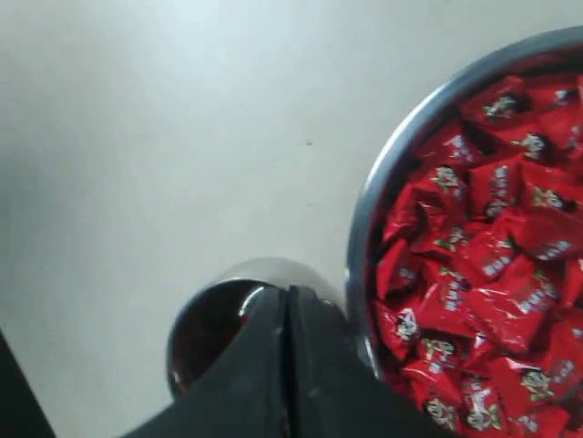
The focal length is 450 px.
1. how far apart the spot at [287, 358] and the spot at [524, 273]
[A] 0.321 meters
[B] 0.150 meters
[B]
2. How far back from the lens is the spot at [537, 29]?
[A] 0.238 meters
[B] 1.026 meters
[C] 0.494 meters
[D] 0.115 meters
[A]
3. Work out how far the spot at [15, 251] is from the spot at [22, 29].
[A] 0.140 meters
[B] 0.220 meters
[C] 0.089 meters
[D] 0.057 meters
[A]
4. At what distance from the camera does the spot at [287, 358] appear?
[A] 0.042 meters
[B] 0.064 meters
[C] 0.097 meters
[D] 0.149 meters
[C]
